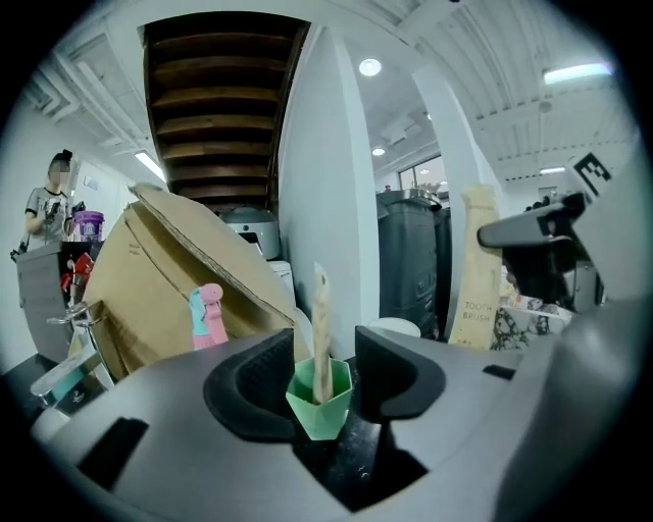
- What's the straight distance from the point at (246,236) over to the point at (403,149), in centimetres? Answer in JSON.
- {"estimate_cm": 698}
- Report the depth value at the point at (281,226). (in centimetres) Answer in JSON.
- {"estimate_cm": 206}
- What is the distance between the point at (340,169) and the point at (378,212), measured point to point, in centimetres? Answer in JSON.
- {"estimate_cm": 28}
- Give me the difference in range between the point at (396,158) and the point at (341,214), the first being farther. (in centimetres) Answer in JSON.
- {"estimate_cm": 498}
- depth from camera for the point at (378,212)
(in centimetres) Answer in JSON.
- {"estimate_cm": 72}
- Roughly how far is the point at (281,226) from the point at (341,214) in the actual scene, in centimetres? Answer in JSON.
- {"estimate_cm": 160}
